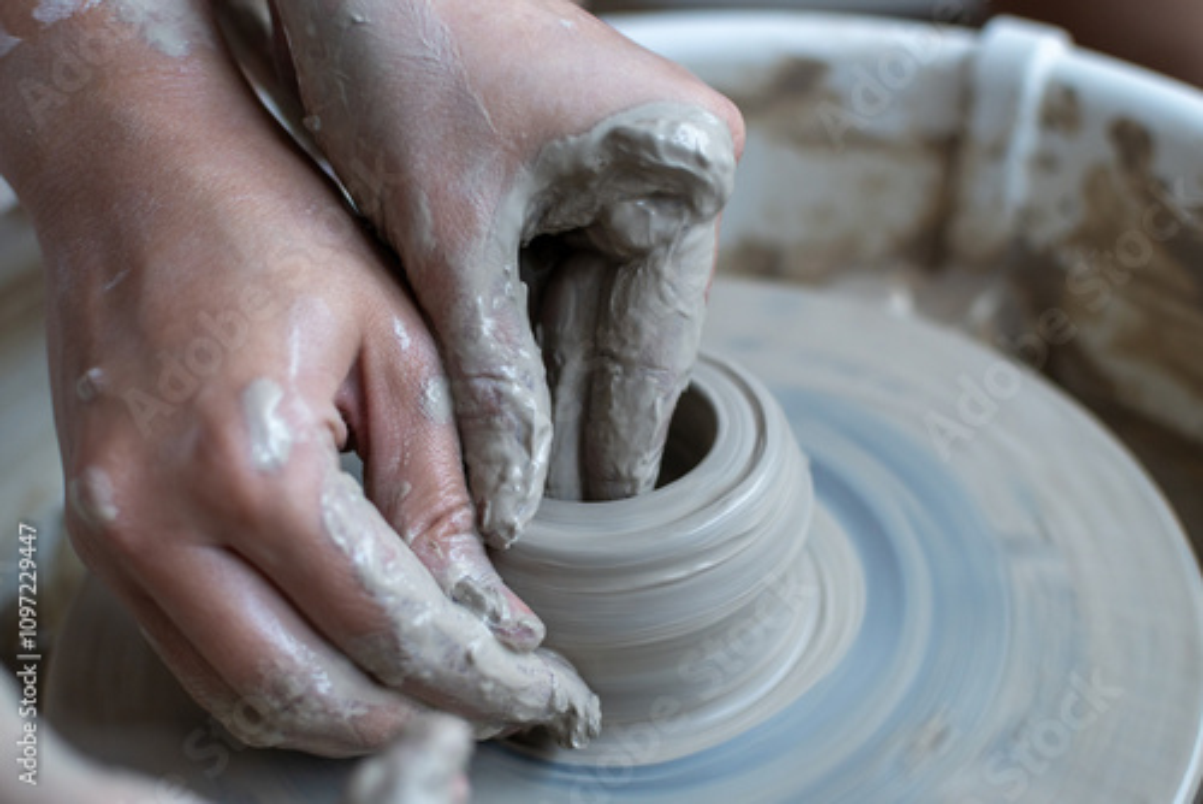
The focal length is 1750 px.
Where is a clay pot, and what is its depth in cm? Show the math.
Pixel: (684, 569)
Endpoints: (578, 757), (761, 386)
Apparent span = sqrt((761 - 578)^2 + (757 - 386)^2) = 414 px
True span: about 9.5 cm
Distance = focal length * true span / apparent span = 1750 * 9.5 / 414 = 40.2 cm
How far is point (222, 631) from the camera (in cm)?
34.7
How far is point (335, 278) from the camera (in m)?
0.374
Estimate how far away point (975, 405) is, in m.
0.514
